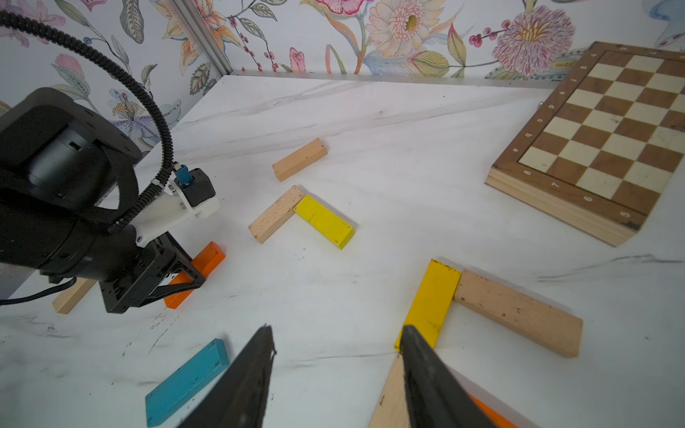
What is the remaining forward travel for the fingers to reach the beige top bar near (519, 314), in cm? About 8.4 centimetres along the axis.
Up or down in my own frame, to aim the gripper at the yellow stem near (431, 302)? In the gripper's own frame, the vertical direction toward the yellow stem near (431, 302) is down.
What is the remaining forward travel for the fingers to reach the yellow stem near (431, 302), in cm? About 10.5 centimetres along the axis.
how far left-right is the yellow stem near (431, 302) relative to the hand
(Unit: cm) Roughly 9.2 centimetres right.
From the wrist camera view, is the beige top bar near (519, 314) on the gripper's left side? no
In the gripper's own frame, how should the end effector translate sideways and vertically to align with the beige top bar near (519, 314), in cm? Move the gripper 15.9 centimetres right and 8.3 centimetres down.
